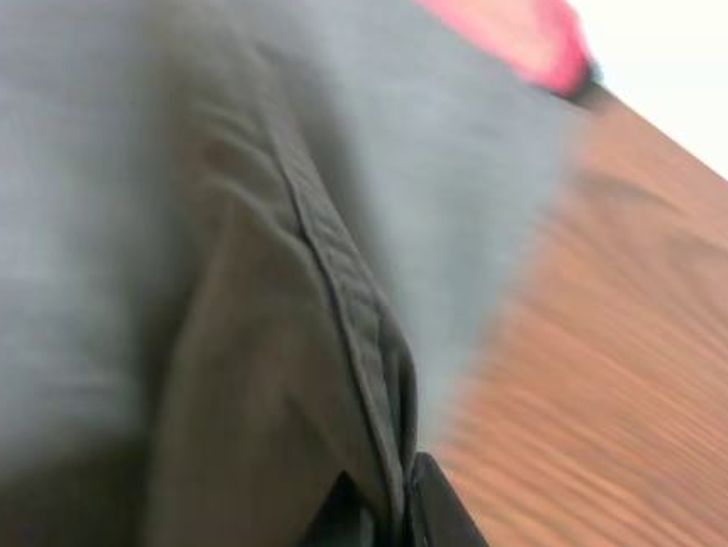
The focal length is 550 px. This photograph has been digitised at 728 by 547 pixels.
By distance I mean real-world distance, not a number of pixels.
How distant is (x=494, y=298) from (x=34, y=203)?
23.0 centimetres

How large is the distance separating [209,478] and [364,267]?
0.350 feet

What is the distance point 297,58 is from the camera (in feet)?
0.879

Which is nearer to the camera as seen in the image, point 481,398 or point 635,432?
point 481,398

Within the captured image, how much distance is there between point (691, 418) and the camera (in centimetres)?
35.7

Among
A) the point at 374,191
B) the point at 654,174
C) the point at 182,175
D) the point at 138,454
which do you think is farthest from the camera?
the point at 654,174

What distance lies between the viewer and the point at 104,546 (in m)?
0.190

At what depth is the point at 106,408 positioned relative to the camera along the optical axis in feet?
0.639

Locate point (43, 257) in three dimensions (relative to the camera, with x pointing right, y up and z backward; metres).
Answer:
(-0.113, 0.006, -0.199)

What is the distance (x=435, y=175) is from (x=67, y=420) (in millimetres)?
207

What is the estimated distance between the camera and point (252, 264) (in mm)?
220

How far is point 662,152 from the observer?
16.84 inches

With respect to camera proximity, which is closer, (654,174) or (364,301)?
(364,301)

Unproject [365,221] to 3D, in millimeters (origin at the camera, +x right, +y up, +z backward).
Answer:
(1, 24, -263)

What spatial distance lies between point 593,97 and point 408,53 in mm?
181

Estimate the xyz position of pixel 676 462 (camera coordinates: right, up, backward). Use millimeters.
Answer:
(201, -122, -341)

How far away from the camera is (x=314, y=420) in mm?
200

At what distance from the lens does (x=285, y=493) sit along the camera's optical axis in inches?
7.59

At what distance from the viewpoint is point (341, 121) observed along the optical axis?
27.1 centimetres

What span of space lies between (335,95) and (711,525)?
13.76 inches

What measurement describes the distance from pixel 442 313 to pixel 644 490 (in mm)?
174

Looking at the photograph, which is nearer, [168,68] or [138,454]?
[138,454]

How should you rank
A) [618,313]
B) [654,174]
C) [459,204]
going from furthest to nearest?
[654,174]
[618,313]
[459,204]
